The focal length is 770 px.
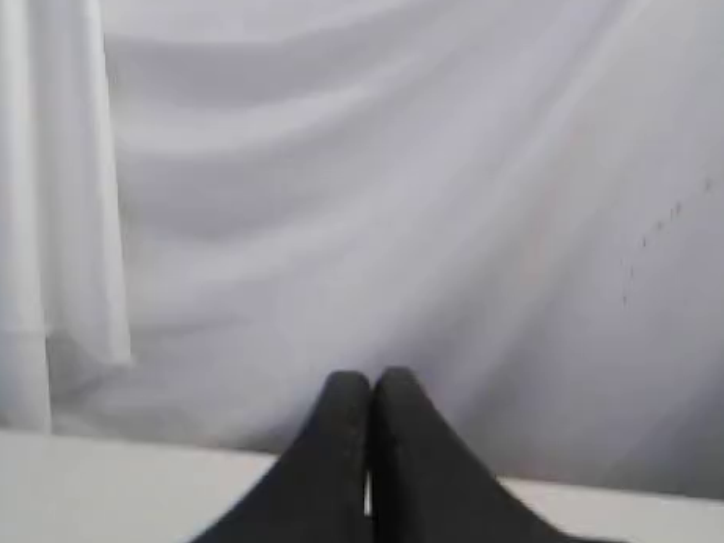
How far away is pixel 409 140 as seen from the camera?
81.8 cm

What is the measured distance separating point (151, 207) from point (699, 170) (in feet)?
1.929

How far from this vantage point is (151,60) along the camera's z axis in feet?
2.476

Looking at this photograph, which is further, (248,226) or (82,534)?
(248,226)

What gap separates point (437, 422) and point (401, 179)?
74.2cm

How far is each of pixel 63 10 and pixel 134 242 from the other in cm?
24.5

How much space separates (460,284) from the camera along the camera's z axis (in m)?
0.852

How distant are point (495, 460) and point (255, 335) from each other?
1.029 ft

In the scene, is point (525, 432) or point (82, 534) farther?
point (525, 432)

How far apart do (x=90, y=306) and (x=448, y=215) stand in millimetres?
394

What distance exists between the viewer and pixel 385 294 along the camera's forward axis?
857 millimetres

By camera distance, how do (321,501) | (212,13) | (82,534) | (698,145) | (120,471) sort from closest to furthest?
(321,501), (82,534), (120,471), (212,13), (698,145)

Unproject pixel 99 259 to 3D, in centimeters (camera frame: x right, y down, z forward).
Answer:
(-27.2, -1.2, 80.6)

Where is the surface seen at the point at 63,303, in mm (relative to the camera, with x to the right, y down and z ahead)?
(-318, 34, 832)

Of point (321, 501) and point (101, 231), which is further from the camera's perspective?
point (101, 231)

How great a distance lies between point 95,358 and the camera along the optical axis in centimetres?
85.5

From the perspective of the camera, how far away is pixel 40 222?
789 mm

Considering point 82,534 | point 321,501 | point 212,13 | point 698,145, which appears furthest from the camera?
point 698,145

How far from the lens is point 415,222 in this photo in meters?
0.838

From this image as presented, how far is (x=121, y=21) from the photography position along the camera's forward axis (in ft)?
2.419

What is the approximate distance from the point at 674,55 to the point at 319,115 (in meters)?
0.372

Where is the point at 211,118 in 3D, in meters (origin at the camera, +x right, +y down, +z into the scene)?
(-0.156, -0.158, 0.796)

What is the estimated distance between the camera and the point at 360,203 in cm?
83.6
